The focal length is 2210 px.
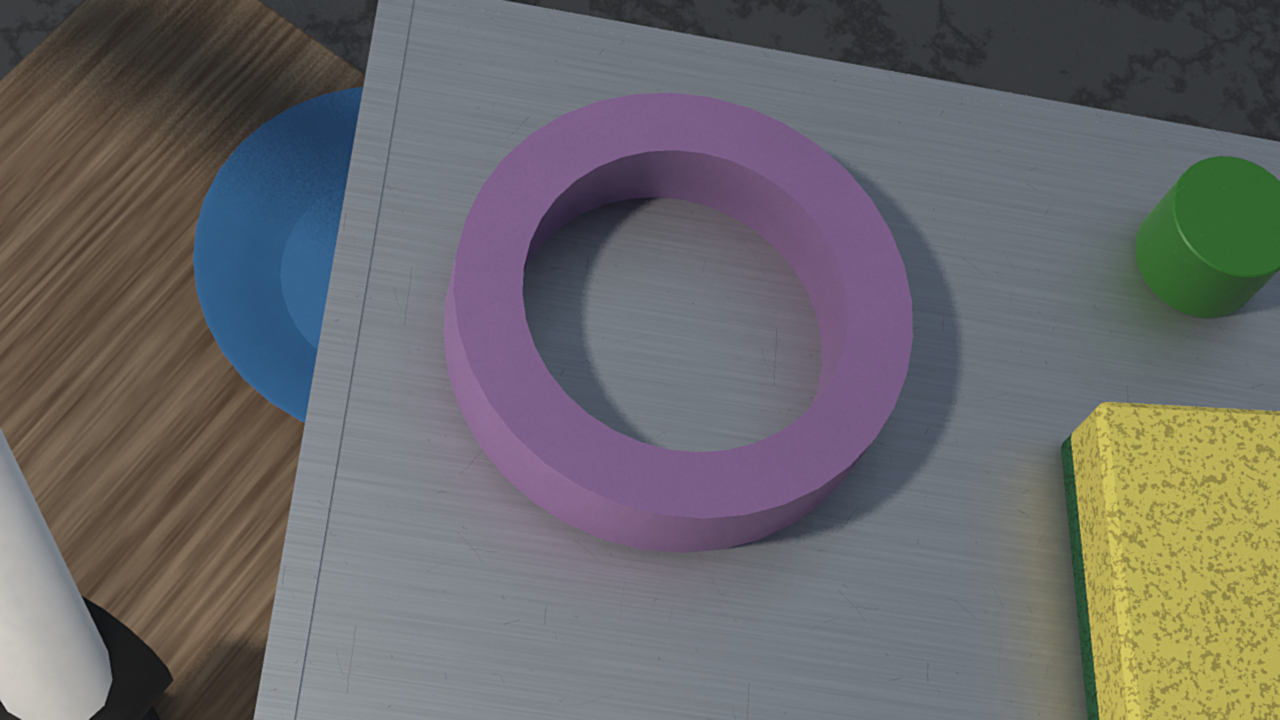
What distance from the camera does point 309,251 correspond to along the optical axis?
1034 mm

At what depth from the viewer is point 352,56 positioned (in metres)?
2.02

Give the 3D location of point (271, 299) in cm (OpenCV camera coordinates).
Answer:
(-17.0, -2.8, 101.8)

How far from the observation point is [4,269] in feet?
3.31

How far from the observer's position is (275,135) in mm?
1036

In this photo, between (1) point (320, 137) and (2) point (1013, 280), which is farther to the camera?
(1) point (320, 137)

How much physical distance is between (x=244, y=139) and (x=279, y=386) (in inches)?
5.43

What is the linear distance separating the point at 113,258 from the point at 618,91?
20.69 inches

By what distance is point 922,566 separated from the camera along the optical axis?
1.690 ft

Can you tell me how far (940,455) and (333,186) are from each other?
0.57m

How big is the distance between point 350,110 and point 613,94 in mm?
519

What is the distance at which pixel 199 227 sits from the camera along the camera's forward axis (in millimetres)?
1008

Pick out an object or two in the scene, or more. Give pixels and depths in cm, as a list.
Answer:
- cylinder [1212,237]: 53.6 cm

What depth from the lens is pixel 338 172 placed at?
1.05 metres

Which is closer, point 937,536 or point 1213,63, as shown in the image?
point 937,536

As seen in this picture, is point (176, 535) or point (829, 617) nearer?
point (829, 617)

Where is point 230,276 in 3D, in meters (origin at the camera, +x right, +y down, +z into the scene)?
(-0.187, -0.038, 1.009)

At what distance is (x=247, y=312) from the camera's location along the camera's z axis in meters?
1.01
